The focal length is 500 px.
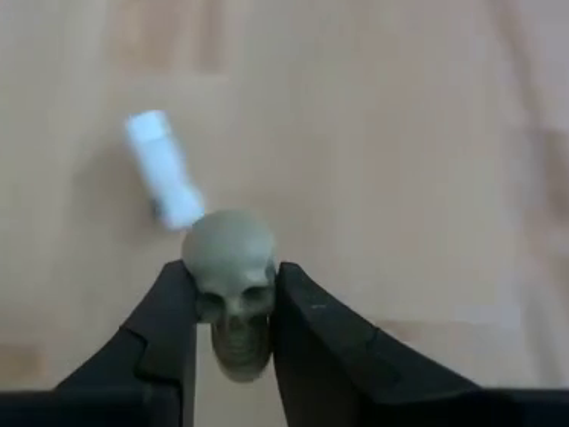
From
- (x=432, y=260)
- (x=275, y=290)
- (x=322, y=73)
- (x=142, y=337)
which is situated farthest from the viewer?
(x=322, y=73)

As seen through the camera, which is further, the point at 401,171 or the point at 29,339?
the point at 401,171

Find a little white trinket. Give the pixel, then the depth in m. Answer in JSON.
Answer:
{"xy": [162, 163], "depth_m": 0.136}

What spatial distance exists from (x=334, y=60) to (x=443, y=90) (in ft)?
0.121

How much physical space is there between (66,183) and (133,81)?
1.67 inches

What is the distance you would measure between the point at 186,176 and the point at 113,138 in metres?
0.027

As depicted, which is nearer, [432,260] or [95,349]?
[95,349]

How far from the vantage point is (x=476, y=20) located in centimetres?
18.9

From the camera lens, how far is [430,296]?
145 mm

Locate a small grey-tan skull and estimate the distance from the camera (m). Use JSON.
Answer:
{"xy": [232, 285], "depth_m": 0.095}

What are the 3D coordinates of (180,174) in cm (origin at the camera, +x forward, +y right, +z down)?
(13.8, -3.0, -1.1)

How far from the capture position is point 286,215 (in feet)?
0.487

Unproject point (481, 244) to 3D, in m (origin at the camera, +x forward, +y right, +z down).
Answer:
(0.153, 0.055, 0.009)

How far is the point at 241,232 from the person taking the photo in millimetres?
99

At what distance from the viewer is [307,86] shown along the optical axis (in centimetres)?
16.8

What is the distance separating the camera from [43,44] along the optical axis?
161 millimetres

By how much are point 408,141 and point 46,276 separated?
11.7 centimetres

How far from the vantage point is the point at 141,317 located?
77mm

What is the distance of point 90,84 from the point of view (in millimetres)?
157
